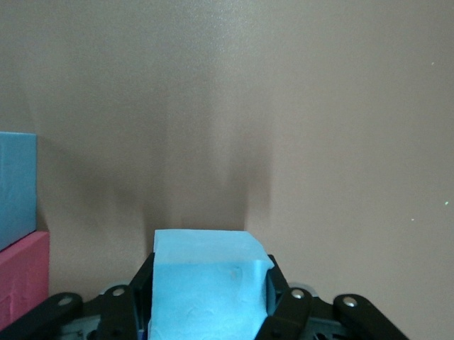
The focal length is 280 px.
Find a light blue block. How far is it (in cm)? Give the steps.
Pixel: (210, 272)
Endpoints: (153, 284), (265, 287)
Size in the image = √((265 − 153)² + (287 − 284)²) = 112 px
Actual size ≈ 5.2 cm
Depth = focal length × actual size / size in the image = 280 × 5.2 / 112 = 13.0 cm
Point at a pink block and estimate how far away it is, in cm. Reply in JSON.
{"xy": [24, 261], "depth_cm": 14.6}
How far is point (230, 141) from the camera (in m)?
0.185
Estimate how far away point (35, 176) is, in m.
0.166
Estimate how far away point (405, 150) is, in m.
0.209
